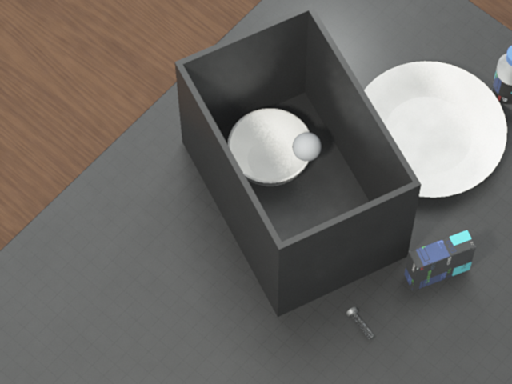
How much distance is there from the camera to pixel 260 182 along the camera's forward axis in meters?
2.237

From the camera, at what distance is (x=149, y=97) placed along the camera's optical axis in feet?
10.814

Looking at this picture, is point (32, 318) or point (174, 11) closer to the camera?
point (32, 318)

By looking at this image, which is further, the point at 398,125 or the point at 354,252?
the point at 398,125

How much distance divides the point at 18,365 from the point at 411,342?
20.66 inches

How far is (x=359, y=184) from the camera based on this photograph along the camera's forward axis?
228.4cm

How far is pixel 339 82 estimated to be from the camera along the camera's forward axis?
2.163 meters

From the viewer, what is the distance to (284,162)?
229.7 cm

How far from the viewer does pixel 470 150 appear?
2.308 metres

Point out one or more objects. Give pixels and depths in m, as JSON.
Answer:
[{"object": "box", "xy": [439, 260], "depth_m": 2.154}, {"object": "plate", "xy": [441, 124], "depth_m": 2.327}]

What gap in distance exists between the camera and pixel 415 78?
2.348 metres

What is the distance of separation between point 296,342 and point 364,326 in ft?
0.307

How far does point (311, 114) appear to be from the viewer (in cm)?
233.6

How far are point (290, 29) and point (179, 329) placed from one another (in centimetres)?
42.9

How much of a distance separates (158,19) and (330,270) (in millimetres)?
1351

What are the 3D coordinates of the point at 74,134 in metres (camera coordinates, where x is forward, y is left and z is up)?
(3.259, 0.362, 0.116)

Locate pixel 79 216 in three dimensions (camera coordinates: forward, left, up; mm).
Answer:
(2269, 245, -34)

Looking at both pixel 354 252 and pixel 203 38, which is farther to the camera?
pixel 203 38
